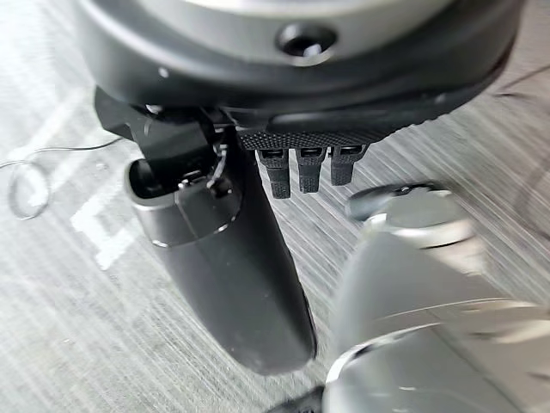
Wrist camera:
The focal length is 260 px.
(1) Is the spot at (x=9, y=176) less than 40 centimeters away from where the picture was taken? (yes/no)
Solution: No.
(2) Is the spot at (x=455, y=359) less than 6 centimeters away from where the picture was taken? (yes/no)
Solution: No.
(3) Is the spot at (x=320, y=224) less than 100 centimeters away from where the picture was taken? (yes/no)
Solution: Yes.
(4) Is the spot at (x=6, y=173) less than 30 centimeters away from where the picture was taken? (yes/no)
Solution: No.
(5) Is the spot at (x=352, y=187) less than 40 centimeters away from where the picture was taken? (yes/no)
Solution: No.
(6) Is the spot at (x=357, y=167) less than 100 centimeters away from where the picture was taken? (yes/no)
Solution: Yes.
